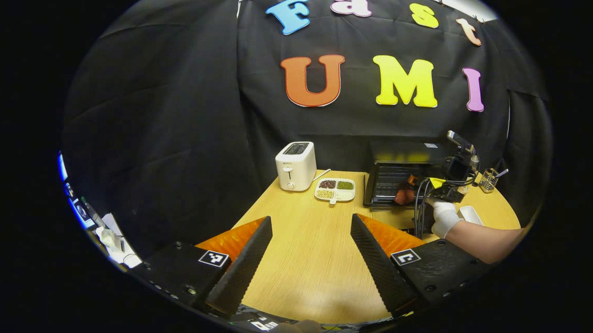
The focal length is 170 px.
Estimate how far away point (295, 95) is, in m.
0.772
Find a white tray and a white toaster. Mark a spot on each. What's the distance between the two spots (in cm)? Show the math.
White tray: at (341, 195), depth ~ 56.7 cm
White toaster: at (294, 159), depth ~ 58.3 cm
Offset in the image plane ~ 22.2 cm
Depth offset = 58.3 - 56.7 = 1.6 cm
Straight-line distance = sqrt(offset in the image plane**2 + depth offset**2) = sqrt(22.2**2 + 1.6**2) = 22.3 cm
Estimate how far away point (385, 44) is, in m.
0.607
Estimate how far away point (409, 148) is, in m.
0.528
